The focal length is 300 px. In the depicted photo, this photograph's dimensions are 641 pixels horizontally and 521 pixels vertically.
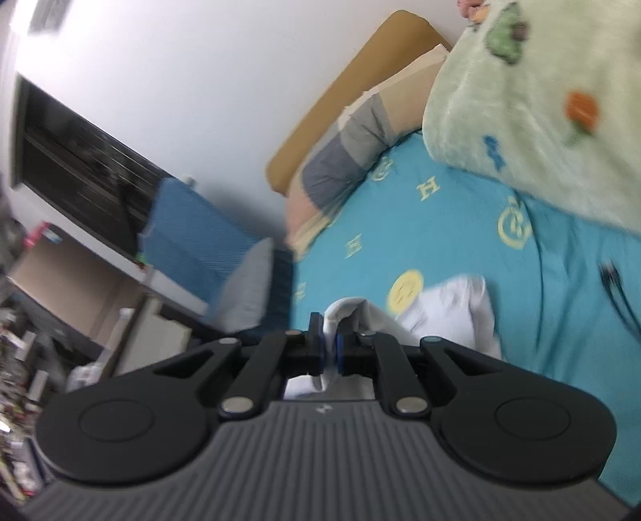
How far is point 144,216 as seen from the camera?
1.514m

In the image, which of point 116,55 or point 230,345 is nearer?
point 230,345

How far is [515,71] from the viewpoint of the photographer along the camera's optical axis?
23.1cm

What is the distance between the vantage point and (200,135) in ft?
3.672

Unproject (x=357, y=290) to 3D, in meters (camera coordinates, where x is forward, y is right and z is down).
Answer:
(0.529, 0.057, 0.075)

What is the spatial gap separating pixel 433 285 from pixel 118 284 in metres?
1.978

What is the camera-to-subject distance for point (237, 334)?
0.942 metres

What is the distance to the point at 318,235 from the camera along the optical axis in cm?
79.5

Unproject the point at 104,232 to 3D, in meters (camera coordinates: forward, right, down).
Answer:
(1.598, -1.483, -0.109)

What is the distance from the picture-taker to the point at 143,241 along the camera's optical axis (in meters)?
1.440

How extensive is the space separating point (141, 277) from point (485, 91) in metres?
2.118

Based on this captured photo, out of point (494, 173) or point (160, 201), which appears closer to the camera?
point (494, 173)

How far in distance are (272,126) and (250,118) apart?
9.3 cm

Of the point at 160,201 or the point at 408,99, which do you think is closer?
the point at 408,99

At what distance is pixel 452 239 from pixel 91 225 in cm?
213.8

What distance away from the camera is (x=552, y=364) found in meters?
0.196

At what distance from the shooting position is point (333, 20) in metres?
0.817

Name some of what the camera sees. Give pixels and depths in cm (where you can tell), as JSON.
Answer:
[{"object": "bedspread", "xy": [441, 225], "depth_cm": 43.6}, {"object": "green fleece blanket", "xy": [533, 112], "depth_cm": 23.7}, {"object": "black cable", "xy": [617, 289]}]
